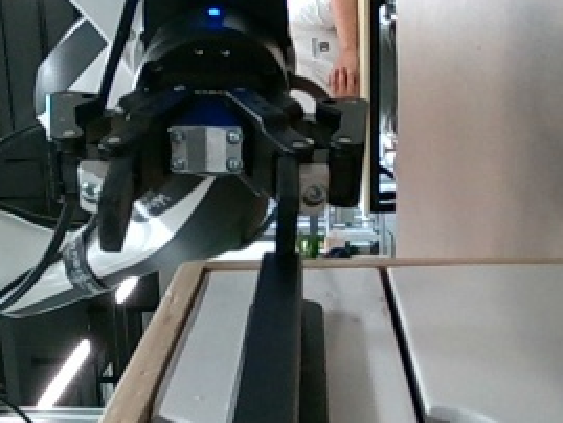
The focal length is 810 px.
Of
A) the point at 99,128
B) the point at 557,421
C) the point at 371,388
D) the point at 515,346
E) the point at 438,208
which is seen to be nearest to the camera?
the point at 557,421

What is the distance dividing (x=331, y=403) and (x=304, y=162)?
4.61 inches

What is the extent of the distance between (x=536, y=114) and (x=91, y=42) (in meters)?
0.28

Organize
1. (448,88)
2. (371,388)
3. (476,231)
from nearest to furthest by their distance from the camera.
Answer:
1. (371,388)
2. (476,231)
3. (448,88)

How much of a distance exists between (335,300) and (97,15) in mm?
186

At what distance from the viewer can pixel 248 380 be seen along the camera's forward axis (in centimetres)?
17.6

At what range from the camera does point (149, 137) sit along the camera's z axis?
0.34m

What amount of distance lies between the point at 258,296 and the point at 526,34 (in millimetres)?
386

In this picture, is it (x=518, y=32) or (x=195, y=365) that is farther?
(x=518, y=32)

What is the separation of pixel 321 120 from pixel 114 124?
0.297 feet

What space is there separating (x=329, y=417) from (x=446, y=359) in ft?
0.18

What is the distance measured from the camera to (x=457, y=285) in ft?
1.10

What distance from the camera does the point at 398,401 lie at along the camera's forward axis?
0.23 m

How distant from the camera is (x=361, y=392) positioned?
24.2cm

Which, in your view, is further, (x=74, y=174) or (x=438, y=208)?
(x=438, y=208)

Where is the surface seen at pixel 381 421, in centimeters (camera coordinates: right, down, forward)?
(2.8, 5.8, 22.4)

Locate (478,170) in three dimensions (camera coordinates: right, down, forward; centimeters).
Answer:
(17.1, -3.5, 71.4)

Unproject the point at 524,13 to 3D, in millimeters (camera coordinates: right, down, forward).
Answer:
(163, -133, 553)

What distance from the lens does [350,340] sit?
0.28 meters

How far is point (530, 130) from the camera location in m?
0.54

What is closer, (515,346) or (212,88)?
(515,346)

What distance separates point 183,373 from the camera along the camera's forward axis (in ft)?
0.84

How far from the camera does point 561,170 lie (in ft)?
1.56
